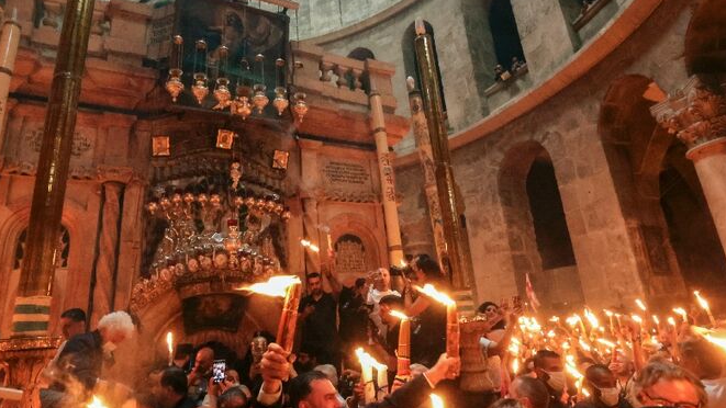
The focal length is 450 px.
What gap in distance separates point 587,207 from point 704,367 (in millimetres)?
7889

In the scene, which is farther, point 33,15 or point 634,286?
point 634,286

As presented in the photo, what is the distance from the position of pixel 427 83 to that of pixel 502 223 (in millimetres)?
7514

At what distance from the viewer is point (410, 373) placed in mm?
2684

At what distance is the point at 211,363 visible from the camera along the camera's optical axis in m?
4.81

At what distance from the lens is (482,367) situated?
3.20m

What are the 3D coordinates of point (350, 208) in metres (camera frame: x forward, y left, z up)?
(8.48, 0.25, -0.08)

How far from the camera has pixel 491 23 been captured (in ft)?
52.0

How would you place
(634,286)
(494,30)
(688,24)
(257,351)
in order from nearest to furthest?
(257,351) < (688,24) < (634,286) < (494,30)

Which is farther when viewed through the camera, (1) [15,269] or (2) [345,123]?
(2) [345,123]

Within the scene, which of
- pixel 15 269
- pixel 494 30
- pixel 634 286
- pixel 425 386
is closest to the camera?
pixel 425 386

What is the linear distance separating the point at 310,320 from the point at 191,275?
1.86 meters

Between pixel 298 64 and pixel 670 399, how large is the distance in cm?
739

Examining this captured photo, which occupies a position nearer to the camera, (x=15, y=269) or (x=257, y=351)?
(x=257, y=351)

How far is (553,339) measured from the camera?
800cm

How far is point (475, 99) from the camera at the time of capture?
548 inches

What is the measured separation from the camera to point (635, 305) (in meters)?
9.73

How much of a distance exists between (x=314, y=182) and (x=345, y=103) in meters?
1.76

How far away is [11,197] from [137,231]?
1801 millimetres

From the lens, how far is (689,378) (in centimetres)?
264

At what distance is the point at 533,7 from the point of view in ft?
39.9

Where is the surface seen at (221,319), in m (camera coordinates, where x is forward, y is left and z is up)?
(6.47, 2.08, -1.69)

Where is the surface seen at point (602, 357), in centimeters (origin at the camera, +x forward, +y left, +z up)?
(554, -276, -178)
